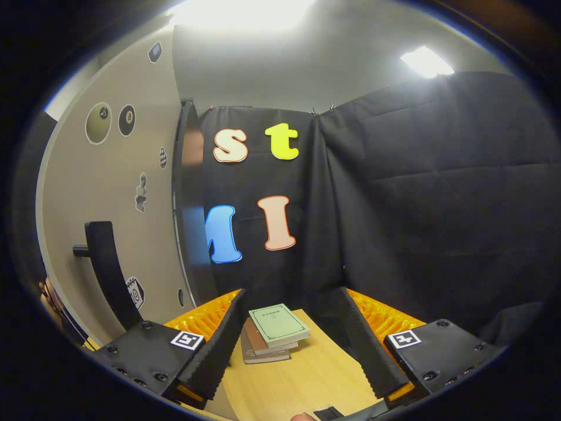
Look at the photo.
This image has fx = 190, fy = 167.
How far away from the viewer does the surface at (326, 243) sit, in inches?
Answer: 34.8 inches
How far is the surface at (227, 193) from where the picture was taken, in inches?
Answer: 32.6 inches
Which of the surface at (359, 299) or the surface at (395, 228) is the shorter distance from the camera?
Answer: the surface at (359, 299)
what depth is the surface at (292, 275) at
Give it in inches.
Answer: 34.2 inches
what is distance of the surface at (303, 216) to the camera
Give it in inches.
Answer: 37.2 inches
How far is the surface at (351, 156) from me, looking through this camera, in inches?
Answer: 33.6 inches
